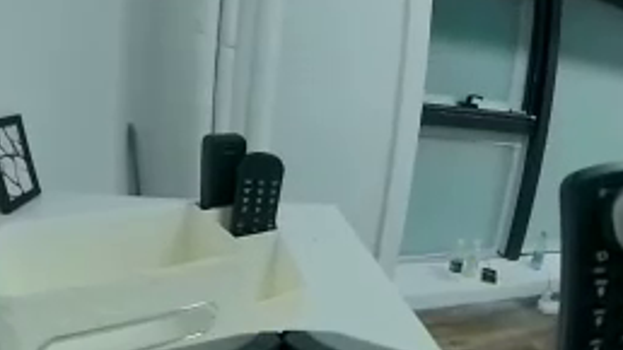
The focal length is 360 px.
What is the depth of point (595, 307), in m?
0.10
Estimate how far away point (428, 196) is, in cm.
183.8
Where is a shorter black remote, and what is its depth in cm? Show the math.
Location: (259, 189)
Opposite edges: (252, 232), (263, 154)
Span in the image = √((263 − 252)² + (232 − 154)²) = 79 px
Actual span ≈ 7.8 cm
Depth = focal length × actual span ÷ span in the image = 360 × 7.8 ÷ 79 = 35.5 cm
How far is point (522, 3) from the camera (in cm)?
171.4
